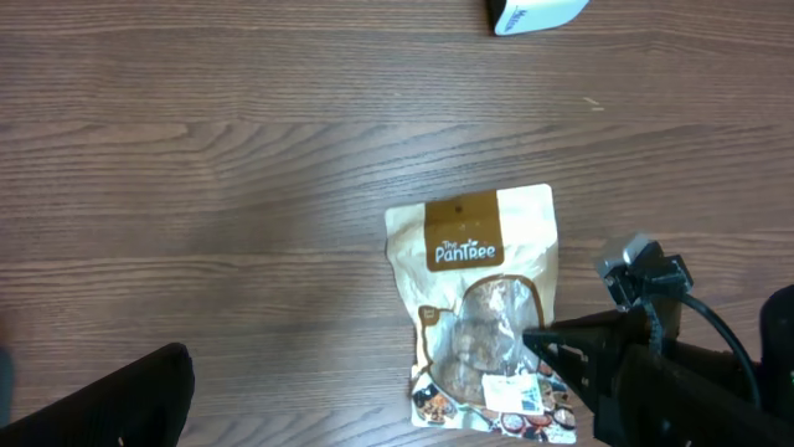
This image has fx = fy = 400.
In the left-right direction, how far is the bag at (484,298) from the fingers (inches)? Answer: The lateral offset of the bag at (484,298) from the gripper fingertips is 3.1 in to the right.
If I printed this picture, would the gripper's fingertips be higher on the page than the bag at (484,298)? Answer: No.
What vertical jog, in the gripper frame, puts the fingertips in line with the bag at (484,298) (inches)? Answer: The up/down move of the end effector in its own frame that lines it up with the bag at (484,298) is 6.1 in down.
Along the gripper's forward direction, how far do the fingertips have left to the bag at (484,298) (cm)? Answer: The gripper's remaining advance to be level with the bag at (484,298) is 23.5 cm.
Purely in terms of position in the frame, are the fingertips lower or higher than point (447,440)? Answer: In the frame, the fingertips appear higher than point (447,440).
